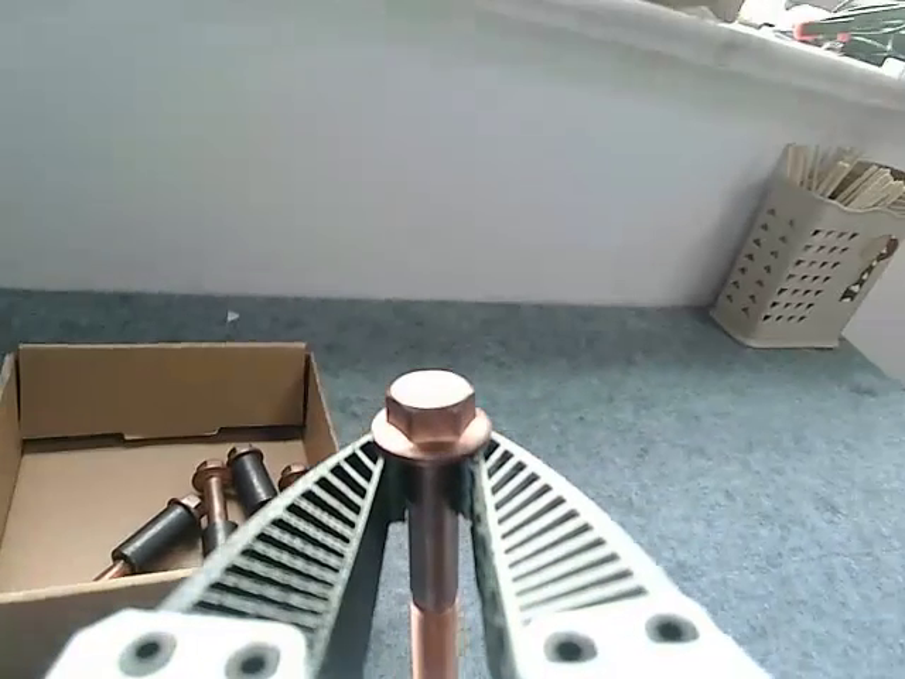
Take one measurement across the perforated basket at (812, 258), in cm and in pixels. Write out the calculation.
True size ≈ 15.6 cm
Edge pixels: (771, 347), (838, 205)
Size in the image = √((838 − 771)² + (347 − 205)²) = 157 px
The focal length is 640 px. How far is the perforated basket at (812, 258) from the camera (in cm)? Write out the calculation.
Depth = focal length × true size / size in the image = 640 × 15.6 / 157 = 63.6 cm
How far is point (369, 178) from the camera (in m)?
0.489
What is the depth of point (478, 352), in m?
0.523
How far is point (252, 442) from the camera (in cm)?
38.2
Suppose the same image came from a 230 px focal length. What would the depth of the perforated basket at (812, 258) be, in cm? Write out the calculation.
Depth = focal length × true size / size in the image = 230 × 15.6 / 157 = 22.9 cm
